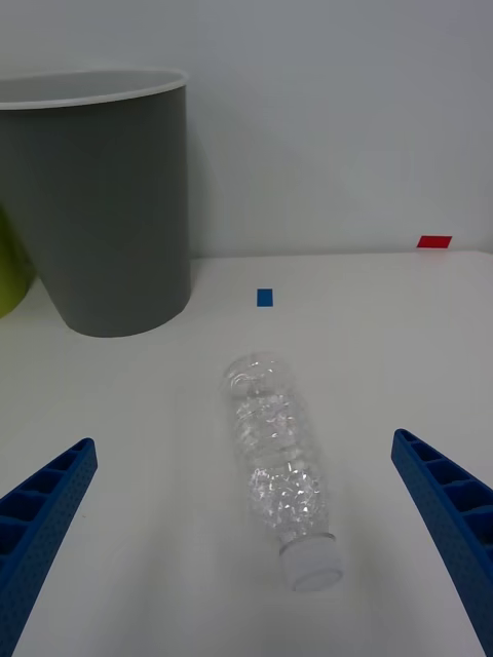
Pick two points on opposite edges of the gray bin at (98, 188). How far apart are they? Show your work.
Real size ≈ 28.3 cm
Edge pixels: (91, 72), (97, 335)
Apparent size = √((97 − 91)² + (335 − 72)²) = 263 px
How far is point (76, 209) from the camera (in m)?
0.333
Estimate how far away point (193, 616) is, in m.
0.233
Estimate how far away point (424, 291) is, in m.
0.489
